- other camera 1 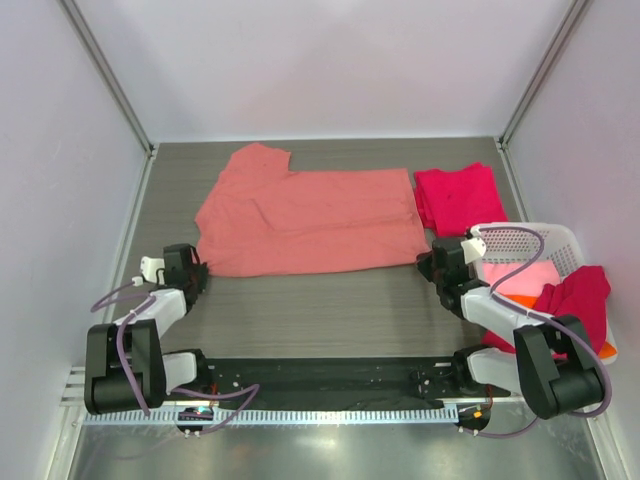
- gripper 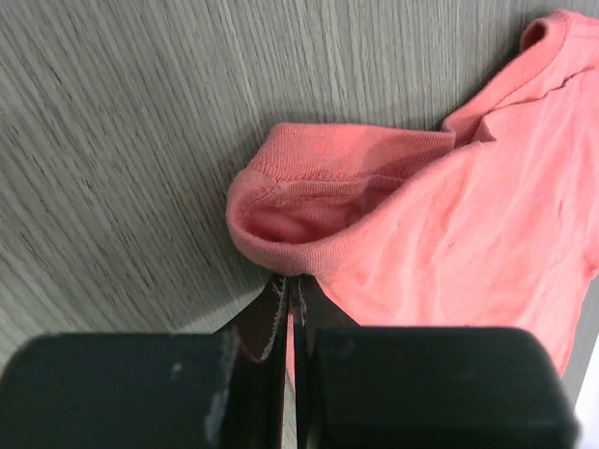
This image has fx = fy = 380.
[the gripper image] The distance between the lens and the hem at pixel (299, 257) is 0.132 metres.
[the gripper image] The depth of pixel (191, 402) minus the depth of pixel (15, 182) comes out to -0.062 metres.
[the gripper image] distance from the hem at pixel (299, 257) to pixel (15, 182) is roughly 0.083 metres
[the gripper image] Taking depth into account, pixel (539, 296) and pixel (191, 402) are 0.342 metres apart.
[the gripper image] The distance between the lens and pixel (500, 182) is 0.211 metres.
